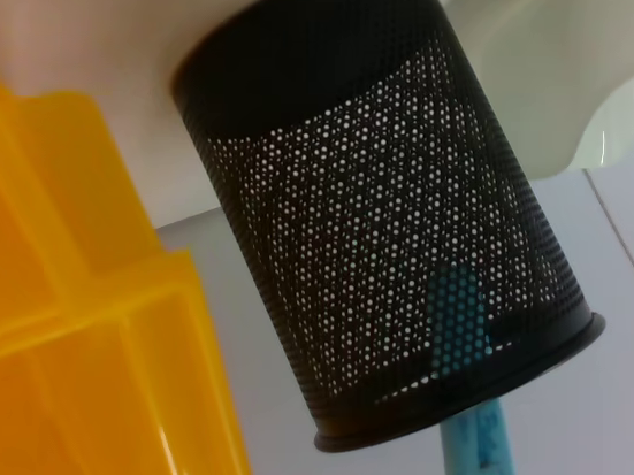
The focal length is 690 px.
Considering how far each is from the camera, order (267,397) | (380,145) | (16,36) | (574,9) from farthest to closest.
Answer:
(267,397), (574,9), (380,145), (16,36)

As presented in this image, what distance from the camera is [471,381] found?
0.495 ft

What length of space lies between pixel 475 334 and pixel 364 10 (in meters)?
0.081

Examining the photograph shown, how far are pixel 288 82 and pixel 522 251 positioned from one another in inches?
2.70

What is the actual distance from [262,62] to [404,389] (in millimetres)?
84

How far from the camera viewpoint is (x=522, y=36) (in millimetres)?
234

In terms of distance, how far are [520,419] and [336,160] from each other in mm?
266

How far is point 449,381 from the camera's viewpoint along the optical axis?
0.497 feet

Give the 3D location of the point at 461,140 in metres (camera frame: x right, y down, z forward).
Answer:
(0.035, -0.023, 0.166)

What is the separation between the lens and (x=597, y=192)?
44.0 centimetres

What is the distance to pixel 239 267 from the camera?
351mm

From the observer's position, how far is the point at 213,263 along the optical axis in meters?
0.347

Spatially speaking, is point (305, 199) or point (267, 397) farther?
point (267, 397)

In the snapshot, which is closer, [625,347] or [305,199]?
[305,199]

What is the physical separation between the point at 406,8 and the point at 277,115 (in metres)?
0.042

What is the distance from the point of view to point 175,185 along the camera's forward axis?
28.0 centimetres

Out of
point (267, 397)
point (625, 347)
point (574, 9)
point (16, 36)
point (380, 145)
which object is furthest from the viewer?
point (625, 347)

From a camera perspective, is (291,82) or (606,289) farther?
(606,289)

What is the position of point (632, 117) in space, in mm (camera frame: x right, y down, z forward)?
(157, -60, 345)

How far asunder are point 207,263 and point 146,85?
0.559ft

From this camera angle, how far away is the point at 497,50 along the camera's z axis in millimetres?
242

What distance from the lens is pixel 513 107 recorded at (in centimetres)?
22.7

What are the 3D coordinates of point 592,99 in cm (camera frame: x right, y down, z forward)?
(7.5, -3.8, 18.8)
